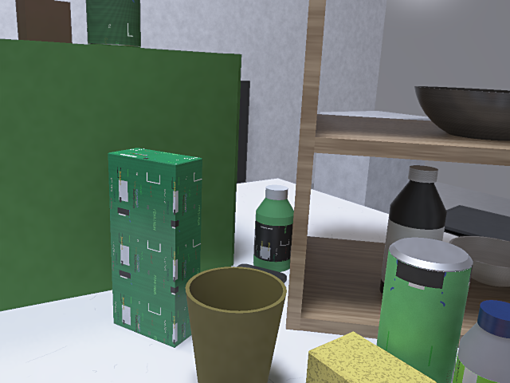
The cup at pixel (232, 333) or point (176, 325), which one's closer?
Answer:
That would be the cup at pixel (232, 333).
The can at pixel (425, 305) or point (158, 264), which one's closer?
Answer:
That would be the can at pixel (425, 305).
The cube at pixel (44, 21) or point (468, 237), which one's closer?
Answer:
That would be the cube at pixel (44, 21).
